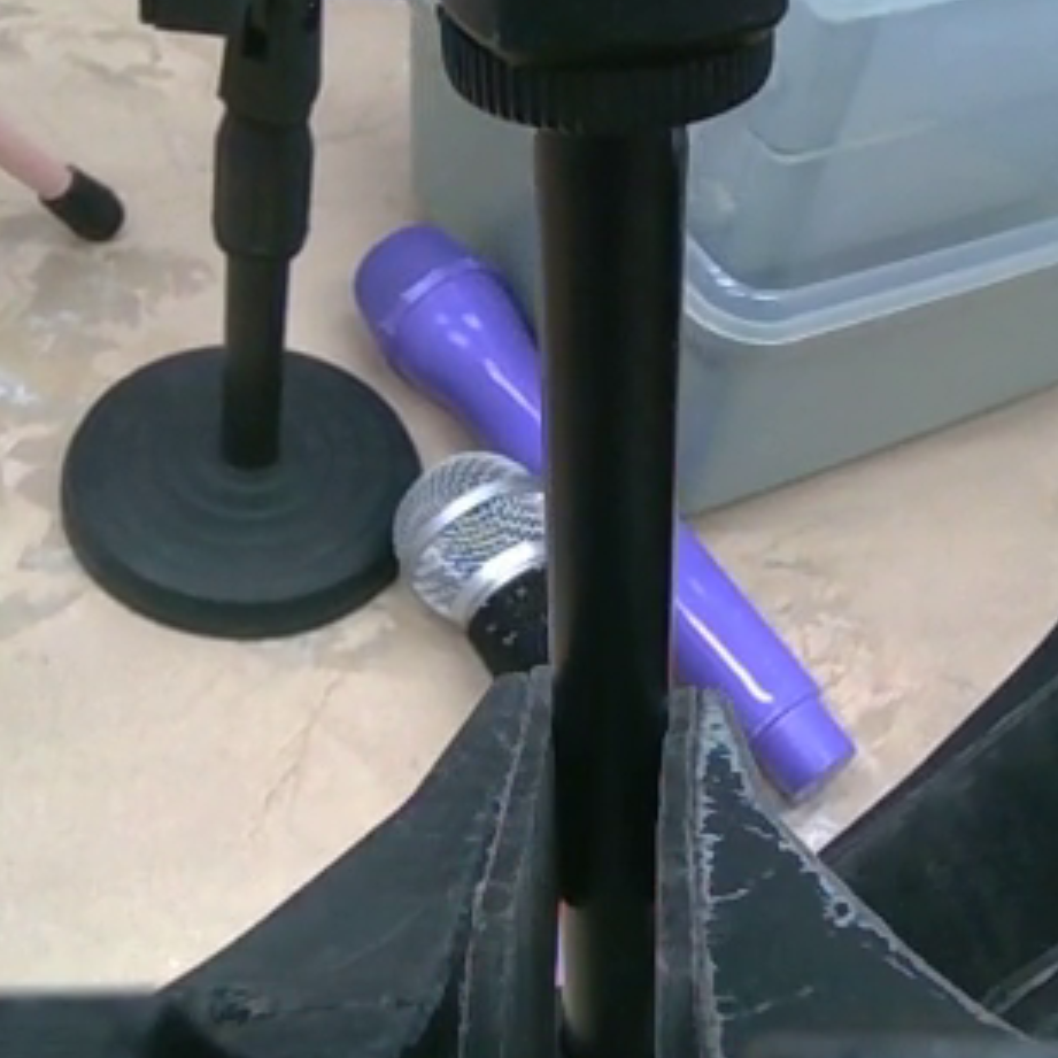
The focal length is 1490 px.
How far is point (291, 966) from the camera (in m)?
0.078
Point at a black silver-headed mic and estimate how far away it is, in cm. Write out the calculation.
Position in the image: (470, 515)
Endpoints: (470, 453), (470, 642)
Apparent span = 642 − 453 = 189 px
Physical span ≈ 5.6 cm
Distance from the camera = focal length × physical span / apparent span = 1490 × 5.6 / 189 = 44.1 cm
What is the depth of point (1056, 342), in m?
0.557
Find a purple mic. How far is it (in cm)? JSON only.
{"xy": [439, 308], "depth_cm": 49.1}
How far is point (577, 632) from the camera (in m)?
0.118
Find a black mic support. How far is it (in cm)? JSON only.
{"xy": [236, 470], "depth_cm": 45.5}
